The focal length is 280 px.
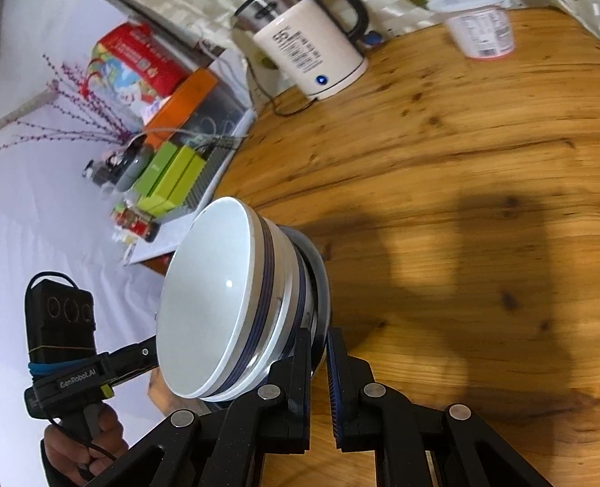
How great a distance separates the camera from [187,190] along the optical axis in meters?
0.643

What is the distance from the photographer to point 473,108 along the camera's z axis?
22.7 centimetres

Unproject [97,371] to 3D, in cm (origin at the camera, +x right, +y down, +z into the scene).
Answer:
(-13.8, 8.2, 13.5)

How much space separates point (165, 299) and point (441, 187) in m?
0.236

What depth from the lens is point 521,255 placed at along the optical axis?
143 millimetres

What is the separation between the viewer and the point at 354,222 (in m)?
0.263

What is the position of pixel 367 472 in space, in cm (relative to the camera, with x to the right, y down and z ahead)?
(4.5, 15.5, 13.6)

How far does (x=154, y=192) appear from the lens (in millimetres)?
602

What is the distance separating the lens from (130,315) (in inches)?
41.57

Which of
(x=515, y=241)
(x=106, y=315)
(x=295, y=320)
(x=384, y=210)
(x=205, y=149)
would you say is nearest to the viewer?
(x=295, y=320)

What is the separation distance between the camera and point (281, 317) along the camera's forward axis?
0.382ft

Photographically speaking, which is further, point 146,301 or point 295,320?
point 146,301

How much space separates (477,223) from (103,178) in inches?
51.14

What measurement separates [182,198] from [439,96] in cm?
58.7

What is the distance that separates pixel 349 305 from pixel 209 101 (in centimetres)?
74.5

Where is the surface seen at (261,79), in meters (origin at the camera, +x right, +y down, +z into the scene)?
(-0.101, -0.415, 0.609)

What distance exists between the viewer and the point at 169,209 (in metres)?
0.663

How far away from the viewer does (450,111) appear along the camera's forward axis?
0.247 metres

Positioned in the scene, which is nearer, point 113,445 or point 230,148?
point 113,445

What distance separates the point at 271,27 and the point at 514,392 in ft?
1.763

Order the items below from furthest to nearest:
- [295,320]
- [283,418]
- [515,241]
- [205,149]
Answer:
1. [205,149]
2. [515,241]
3. [295,320]
4. [283,418]

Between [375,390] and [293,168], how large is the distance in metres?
0.360
